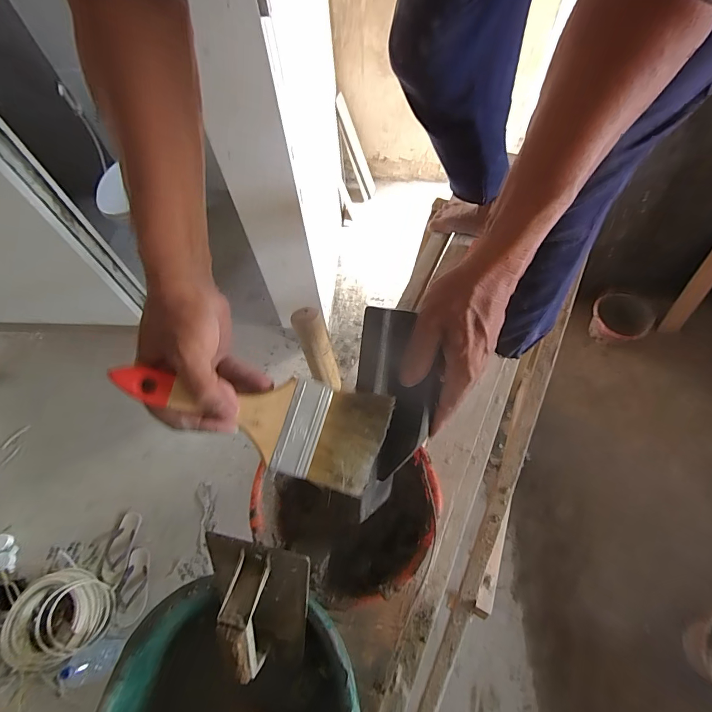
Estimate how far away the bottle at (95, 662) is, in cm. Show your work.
Endpoints: (58, 683), (125, 641)
Actual size ≈ 22.8 cm
Size in the image = √((125 − 58)² + (683 − 641)²) = 79 px
Focal length ≈ 380 px
Distance from the camera = focal length × actual size ÷ size in the image = 380 × 22.8 ÷ 79 = 109.7 cm
